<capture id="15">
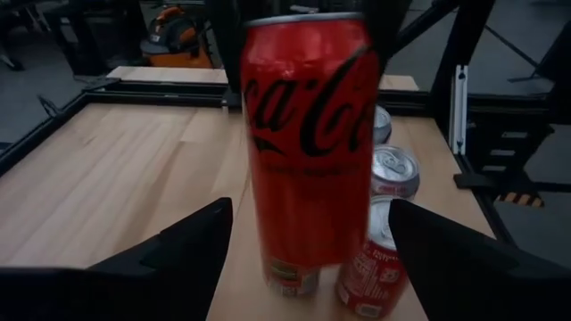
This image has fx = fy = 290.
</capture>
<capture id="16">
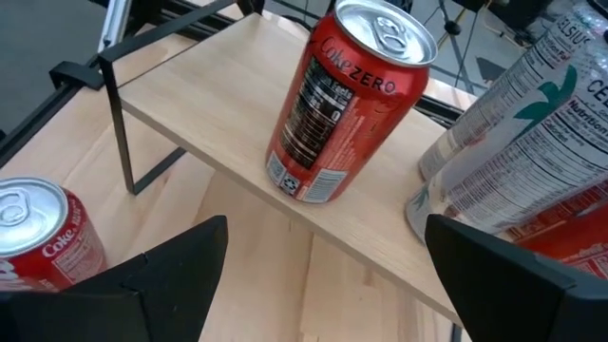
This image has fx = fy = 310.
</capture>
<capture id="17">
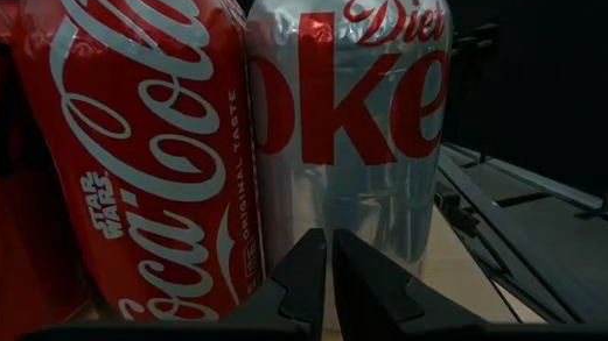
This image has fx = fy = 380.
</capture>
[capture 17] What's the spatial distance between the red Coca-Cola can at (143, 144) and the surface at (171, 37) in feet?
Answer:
~0.1 feet
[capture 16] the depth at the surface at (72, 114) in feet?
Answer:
Looks like 1.2 feet.
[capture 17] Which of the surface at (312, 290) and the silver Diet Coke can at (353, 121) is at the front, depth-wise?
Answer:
The surface at (312, 290) is nearer.
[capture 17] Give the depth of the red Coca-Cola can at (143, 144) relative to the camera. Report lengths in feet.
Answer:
0.3 feet.
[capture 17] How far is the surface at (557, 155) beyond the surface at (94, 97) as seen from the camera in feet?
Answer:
The surface at (557, 155) sits 7.5 feet further back.
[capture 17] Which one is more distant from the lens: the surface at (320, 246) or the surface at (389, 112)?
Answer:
I think the surface at (389, 112).
